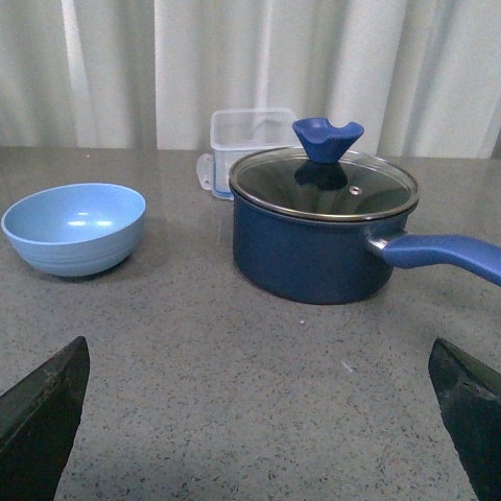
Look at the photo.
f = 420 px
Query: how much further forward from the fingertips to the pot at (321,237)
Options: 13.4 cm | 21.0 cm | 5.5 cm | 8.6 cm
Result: 21.0 cm
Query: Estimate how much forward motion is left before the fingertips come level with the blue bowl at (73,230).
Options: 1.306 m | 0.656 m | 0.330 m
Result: 0.330 m
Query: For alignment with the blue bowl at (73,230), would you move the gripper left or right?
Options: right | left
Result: left
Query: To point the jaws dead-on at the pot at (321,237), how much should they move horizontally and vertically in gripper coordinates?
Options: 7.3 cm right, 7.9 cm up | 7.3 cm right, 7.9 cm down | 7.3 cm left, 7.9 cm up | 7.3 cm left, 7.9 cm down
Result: 7.3 cm right, 7.9 cm down
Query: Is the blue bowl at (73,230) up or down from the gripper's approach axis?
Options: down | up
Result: down
